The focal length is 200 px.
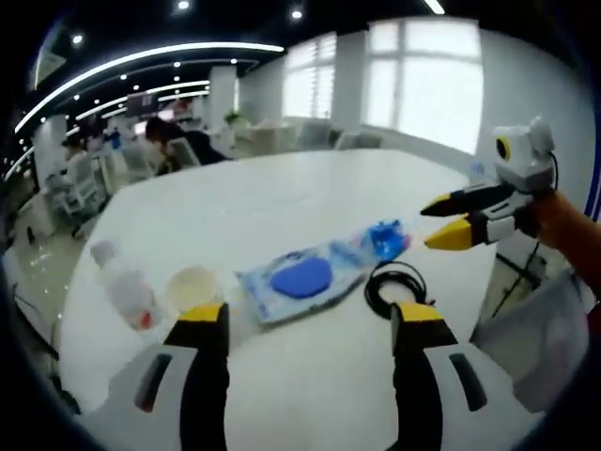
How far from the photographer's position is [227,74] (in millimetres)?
4079

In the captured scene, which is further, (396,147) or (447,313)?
(396,147)

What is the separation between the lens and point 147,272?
0.954 feet

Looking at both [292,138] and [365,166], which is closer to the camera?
[365,166]

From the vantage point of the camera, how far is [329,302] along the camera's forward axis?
0.287m

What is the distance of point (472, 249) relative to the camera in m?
0.406

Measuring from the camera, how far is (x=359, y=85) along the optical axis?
2449mm

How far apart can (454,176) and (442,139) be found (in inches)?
37.99

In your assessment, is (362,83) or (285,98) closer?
(362,83)

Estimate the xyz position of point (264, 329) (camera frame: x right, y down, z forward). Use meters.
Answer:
(-0.060, 0.148, 0.239)

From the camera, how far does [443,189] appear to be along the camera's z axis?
844mm

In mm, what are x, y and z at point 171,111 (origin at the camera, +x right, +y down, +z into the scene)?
(-3784, -3027, 3911)

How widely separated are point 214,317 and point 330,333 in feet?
0.661

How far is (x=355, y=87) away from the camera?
8.237 ft

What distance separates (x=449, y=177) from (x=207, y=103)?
5880 mm

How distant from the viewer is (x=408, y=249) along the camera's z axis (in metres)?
0.410

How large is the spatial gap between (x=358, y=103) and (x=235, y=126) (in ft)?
6.695

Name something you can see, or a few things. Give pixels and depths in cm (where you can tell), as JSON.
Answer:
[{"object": "broad white table", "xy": [311, 197], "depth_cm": 61.8}, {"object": "toppled clear plastic bottle", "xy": [125, 288]}]
